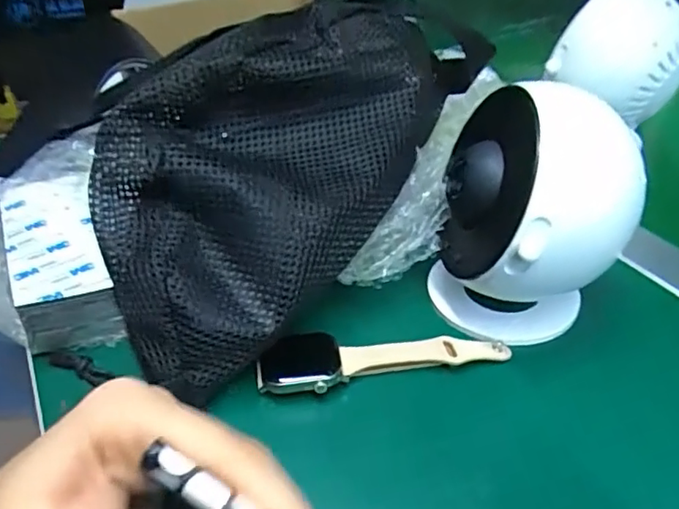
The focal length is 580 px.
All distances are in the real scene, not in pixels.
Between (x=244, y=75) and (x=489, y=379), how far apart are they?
0.651 ft

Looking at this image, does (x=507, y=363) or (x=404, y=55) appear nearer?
(x=507, y=363)

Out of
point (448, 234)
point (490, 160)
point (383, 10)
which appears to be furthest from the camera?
point (383, 10)

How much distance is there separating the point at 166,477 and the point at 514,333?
235 mm

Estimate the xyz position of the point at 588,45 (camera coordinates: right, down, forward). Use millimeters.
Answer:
(184, -153, 445)

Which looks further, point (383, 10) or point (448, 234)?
point (383, 10)

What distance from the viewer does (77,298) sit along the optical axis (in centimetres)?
29.3

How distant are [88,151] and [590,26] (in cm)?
36.7

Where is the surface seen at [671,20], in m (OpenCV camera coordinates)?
(0.236, -0.165, 0.433)

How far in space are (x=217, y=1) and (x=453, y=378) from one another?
1.446 ft

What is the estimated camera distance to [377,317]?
343mm

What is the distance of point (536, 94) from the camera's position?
0.910ft

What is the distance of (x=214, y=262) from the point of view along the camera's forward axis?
0.273m

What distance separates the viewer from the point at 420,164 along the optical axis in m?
0.345

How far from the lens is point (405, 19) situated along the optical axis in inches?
14.32

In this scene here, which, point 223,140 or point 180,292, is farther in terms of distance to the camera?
point 223,140

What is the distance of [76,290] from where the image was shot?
29.8 centimetres

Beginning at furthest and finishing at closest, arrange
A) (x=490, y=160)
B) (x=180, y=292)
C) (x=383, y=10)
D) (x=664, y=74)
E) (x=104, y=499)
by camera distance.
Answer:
1. (x=664, y=74)
2. (x=383, y=10)
3. (x=490, y=160)
4. (x=180, y=292)
5. (x=104, y=499)

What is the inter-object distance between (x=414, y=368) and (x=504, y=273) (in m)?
0.068

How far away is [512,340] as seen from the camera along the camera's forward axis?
31.4 centimetres

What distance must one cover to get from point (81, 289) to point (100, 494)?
0.597ft

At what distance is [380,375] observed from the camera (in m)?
0.296

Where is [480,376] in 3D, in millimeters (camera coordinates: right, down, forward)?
(73, 64, 297)
